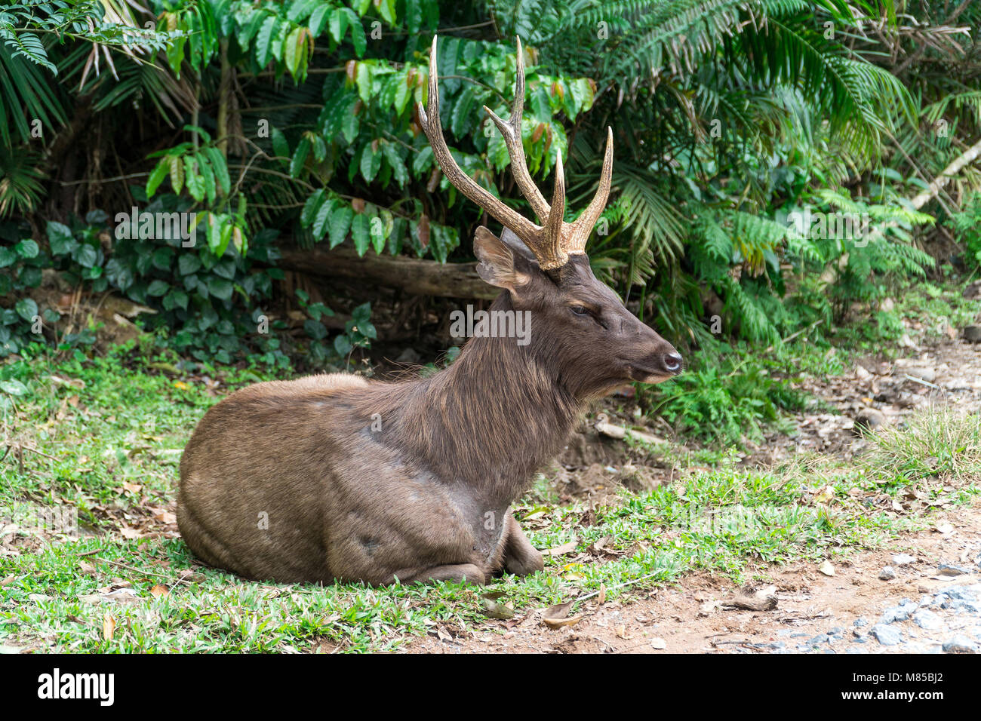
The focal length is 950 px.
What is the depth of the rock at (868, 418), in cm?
720.3
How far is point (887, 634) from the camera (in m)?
3.527
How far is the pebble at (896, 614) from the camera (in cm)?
372.3
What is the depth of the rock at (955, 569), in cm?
423.0
